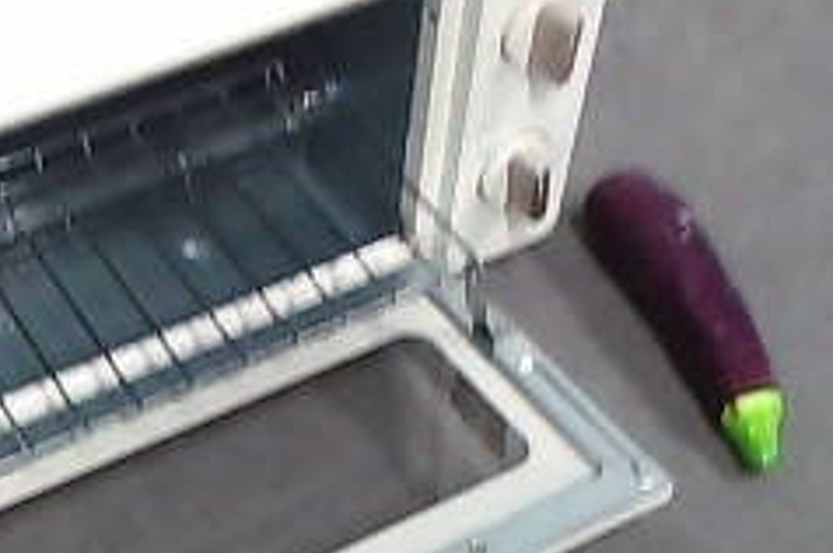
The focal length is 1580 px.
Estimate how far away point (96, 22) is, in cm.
55.3
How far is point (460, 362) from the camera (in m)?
0.68
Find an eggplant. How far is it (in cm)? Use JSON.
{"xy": [645, 232], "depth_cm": 71.6}
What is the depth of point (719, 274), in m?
0.70
